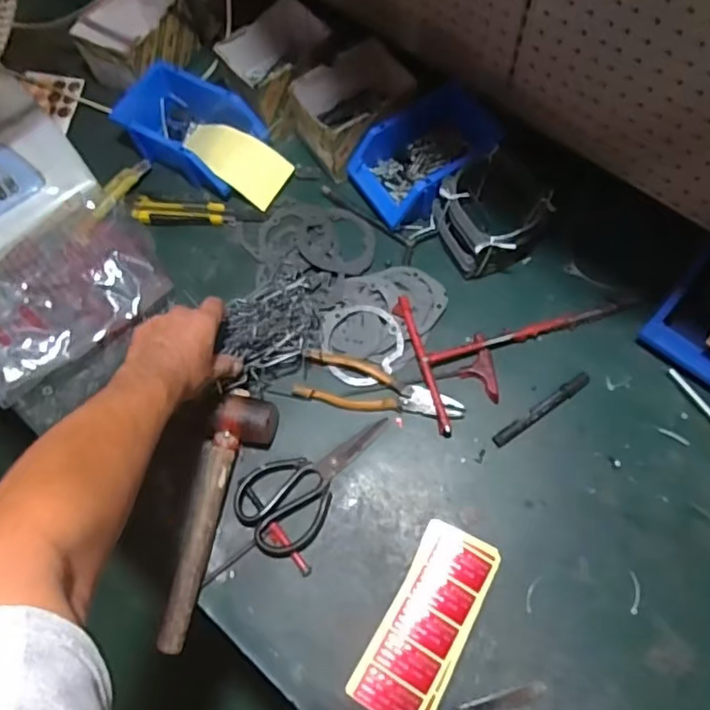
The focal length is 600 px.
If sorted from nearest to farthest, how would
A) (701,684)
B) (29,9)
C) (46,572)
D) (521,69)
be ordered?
1. (46,572)
2. (701,684)
3. (521,69)
4. (29,9)

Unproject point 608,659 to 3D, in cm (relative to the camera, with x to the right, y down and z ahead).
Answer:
(25.6, 30.8, 61.0)

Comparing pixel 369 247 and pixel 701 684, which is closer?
pixel 701 684

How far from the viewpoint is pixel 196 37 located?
0.92 m

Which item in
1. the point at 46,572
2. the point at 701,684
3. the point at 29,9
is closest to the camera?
the point at 46,572

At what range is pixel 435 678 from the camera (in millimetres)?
610

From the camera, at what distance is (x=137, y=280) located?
73.0cm

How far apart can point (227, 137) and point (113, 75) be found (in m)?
0.24

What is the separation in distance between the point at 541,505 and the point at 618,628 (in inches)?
5.52

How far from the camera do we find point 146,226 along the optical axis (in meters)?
0.82

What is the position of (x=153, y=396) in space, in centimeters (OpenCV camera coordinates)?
(-16.3, 3.4, 49.1)

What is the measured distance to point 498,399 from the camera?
717mm

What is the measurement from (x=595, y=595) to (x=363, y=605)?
24.5cm

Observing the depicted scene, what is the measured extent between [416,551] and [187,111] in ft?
2.29

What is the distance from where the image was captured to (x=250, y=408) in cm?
68.5

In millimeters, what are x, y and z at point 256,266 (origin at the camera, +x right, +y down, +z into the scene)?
(-131, -119, 806)

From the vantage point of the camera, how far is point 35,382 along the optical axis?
28.33 inches

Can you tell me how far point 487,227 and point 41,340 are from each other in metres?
0.57

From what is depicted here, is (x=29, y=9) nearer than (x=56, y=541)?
No

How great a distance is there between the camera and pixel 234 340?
0.68m

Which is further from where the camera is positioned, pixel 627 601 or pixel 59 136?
pixel 59 136

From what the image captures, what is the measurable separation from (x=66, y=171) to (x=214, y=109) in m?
0.22

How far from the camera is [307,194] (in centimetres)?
83.6
